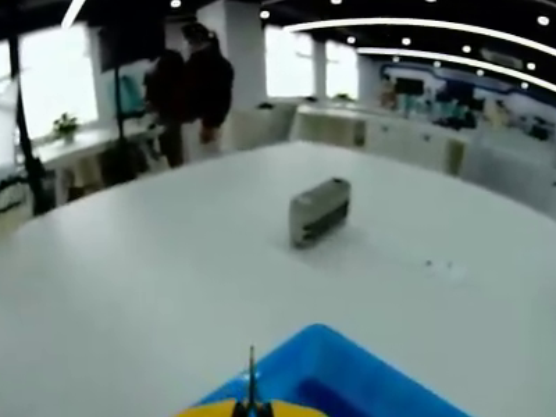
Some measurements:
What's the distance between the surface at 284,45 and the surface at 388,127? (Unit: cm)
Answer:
353.1
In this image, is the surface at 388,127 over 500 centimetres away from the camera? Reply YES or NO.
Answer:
NO.
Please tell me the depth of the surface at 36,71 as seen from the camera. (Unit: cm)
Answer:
258.1
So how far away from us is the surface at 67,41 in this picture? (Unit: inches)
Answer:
108.9
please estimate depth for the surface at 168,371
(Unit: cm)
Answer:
19.7
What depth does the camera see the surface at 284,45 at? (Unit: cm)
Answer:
494.3
